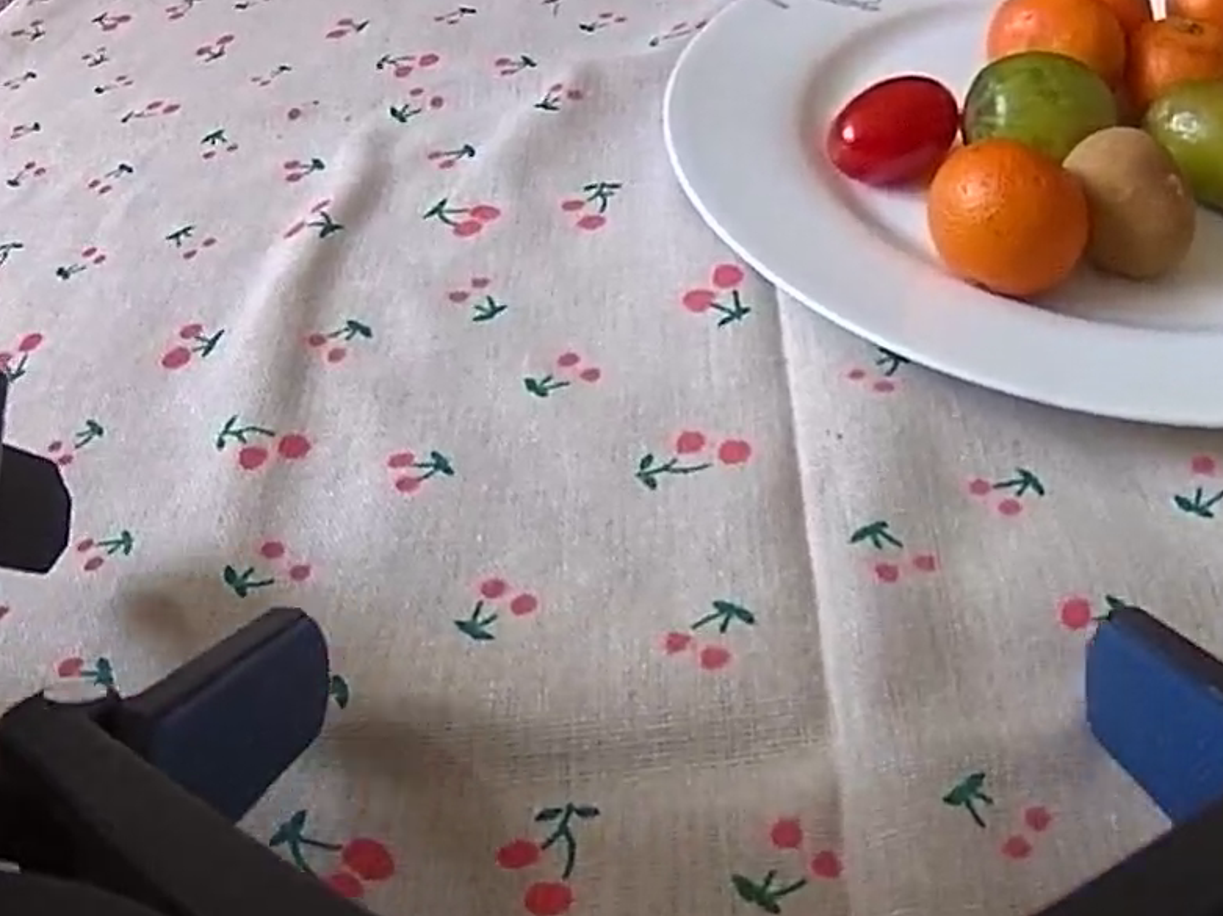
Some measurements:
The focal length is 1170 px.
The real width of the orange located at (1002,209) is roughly 3.0 cm.
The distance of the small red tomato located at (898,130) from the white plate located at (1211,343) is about 7.8 cm.
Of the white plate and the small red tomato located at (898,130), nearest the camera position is the white plate.
